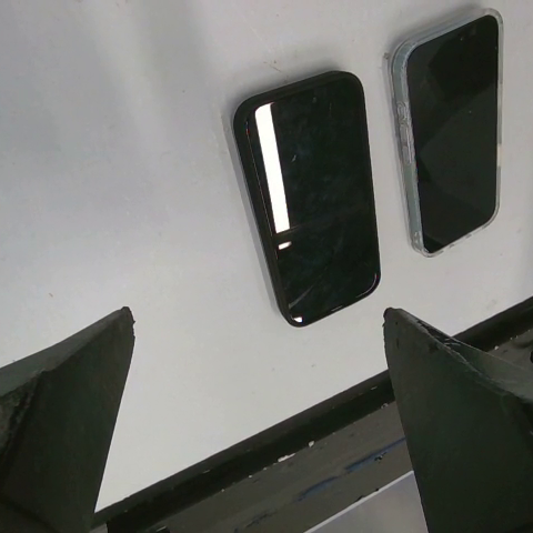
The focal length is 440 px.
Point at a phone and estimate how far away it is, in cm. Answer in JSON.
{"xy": [448, 69], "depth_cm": 25.5}
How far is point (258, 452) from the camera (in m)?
0.359
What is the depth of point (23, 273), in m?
0.217
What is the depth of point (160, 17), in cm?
19.3
